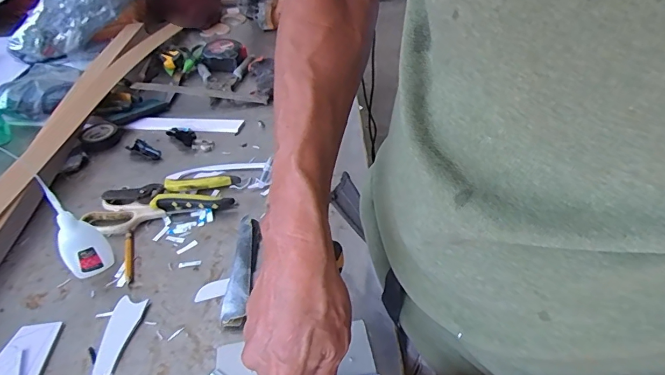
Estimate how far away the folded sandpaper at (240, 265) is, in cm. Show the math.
Edges: (252, 218), (228, 326)
Real span parallel to the image plane ≈ 11.9 cm
Span in pixels = √((252 - 228)² + (326 - 218)²) = 111 px
Focal length ≈ 430 px
Distance = focal length × real span / span in pixels = 430 × 11.9 / 111 = 46.1 cm
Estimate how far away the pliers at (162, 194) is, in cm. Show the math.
Edges: (102, 204), (235, 200)
Real span parallel to the image plane ≈ 17.5 cm
Span in pixels = √((235 - 102)² + (204 - 200)²) = 133 px
Distance = focal length × real span / span in pixels = 430 × 17.5 / 133 = 56.6 cm
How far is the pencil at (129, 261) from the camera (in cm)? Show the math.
Edges: (129, 231), (128, 284)
Real span parallel to the image plane ≈ 6.1 cm
Span in pixels = √((129 - 128)² + (284 - 231)²) = 53 px
Distance = focal length × real span / span in pixels = 430 × 6.1 / 53 = 49.5 cm
